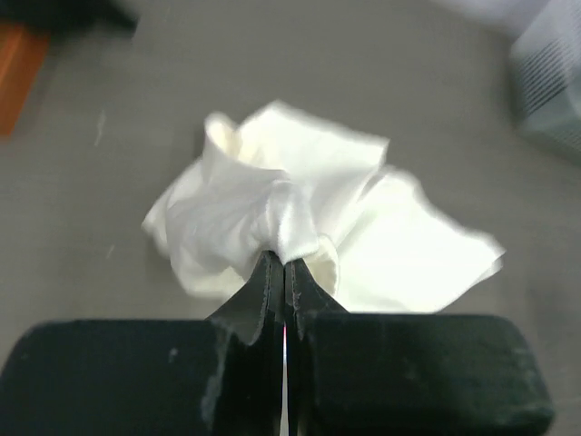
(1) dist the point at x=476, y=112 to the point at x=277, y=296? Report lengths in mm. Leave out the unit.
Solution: 574
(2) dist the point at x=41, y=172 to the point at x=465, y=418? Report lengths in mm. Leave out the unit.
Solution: 344
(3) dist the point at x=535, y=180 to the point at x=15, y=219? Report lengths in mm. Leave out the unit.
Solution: 677
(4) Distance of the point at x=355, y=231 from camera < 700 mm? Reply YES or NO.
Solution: YES
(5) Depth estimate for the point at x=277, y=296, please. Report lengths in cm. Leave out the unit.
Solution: 9.9
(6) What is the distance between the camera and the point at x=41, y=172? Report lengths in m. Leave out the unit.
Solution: 0.289
